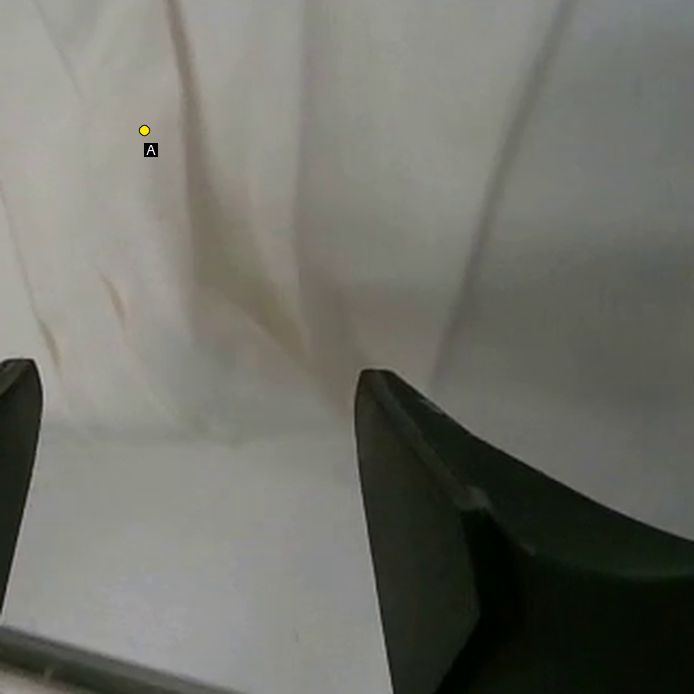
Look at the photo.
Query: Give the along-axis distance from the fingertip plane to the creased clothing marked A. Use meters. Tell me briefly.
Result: Around 0.106 m forward.
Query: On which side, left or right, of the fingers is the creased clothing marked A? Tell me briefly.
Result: The answer is left.
